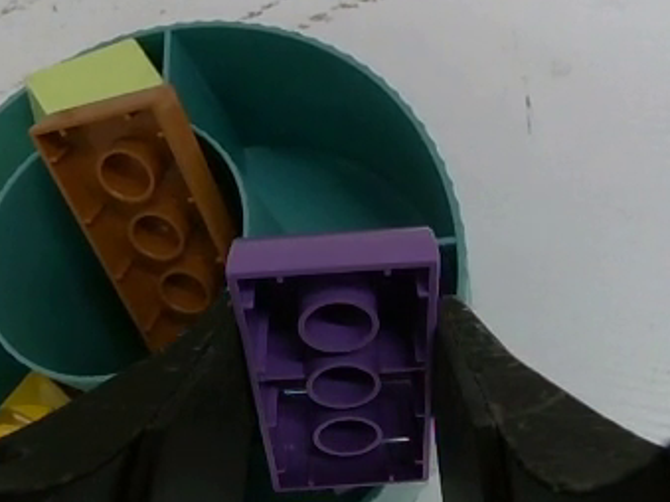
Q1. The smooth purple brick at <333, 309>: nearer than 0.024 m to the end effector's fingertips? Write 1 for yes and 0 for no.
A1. 1

